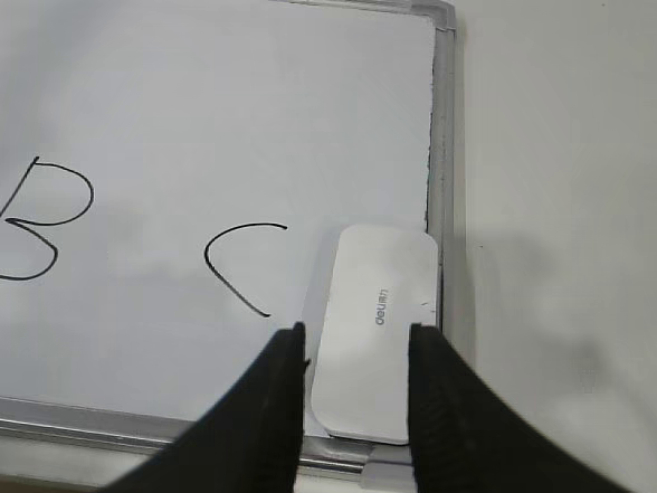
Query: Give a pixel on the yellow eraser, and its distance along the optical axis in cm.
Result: The camera can't see the yellow eraser from here.
